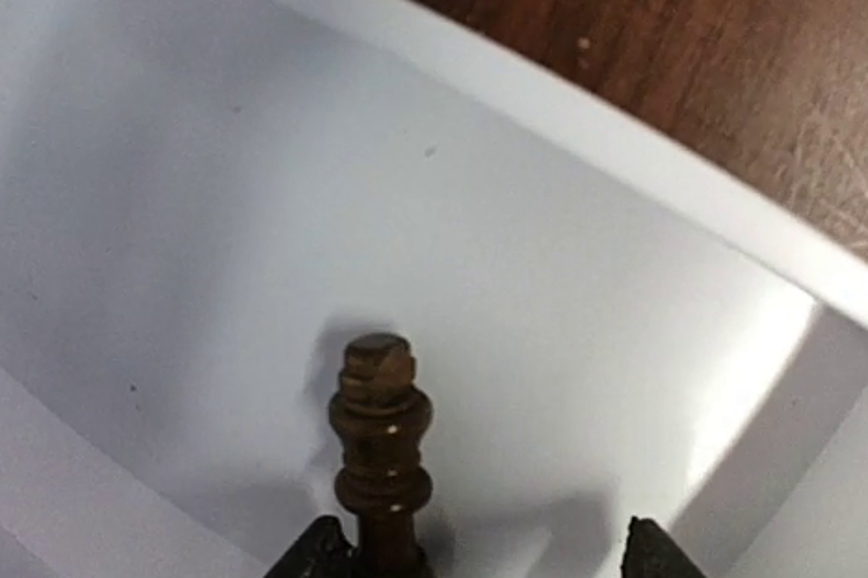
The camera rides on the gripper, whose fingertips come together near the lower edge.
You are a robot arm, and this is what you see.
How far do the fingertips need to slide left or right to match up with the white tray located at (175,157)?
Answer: 5.4 centimetres to the left
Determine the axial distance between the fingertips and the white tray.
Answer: 3.2 centimetres
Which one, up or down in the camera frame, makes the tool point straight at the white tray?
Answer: up
